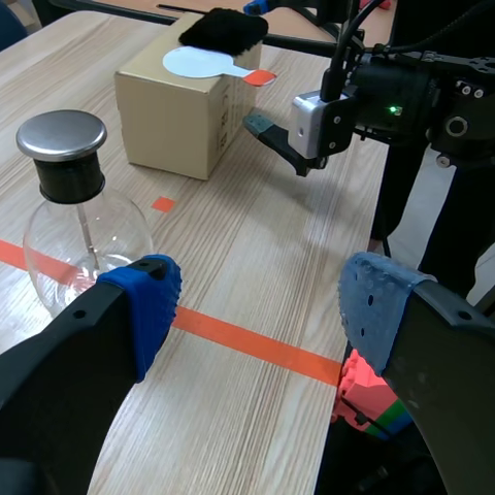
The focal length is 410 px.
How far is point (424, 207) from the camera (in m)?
1.57
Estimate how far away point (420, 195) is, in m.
1.62
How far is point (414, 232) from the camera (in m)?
1.48
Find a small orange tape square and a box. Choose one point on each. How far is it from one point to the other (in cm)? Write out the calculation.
Small orange tape square: pixel (164, 205), depth ≈ 41.6 cm
Box: pixel (179, 121), depth ≈ 39.9 cm
Offset across the image ≈ 8.3 cm
Depth offset = 41.6 - 39.9 = 1.7 cm
Total distance = √(offset across the image² + depth offset²) = √(8.3² + 1.7²) = 8.5 cm
